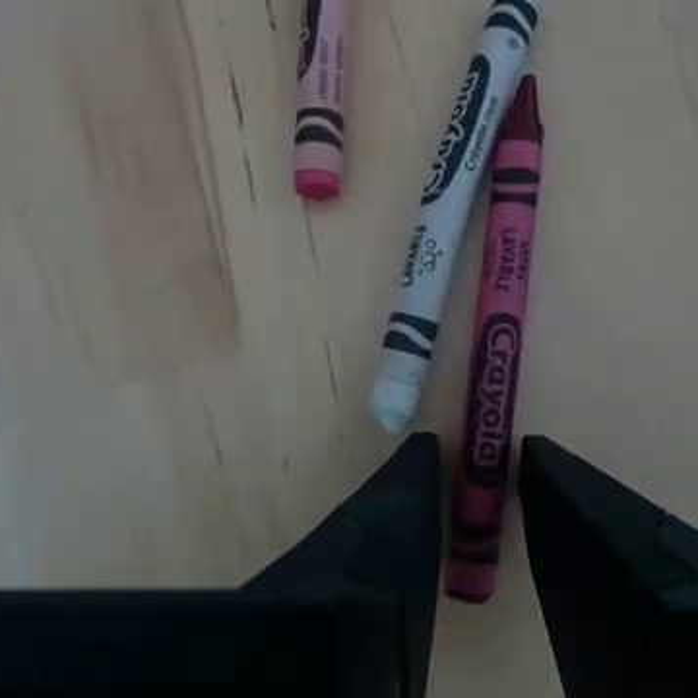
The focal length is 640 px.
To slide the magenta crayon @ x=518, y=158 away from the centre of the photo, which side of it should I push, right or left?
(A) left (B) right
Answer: (A) left
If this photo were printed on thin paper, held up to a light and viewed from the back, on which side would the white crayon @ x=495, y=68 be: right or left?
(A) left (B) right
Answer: (A) left
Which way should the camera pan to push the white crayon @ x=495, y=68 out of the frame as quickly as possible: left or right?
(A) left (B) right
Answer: (A) left
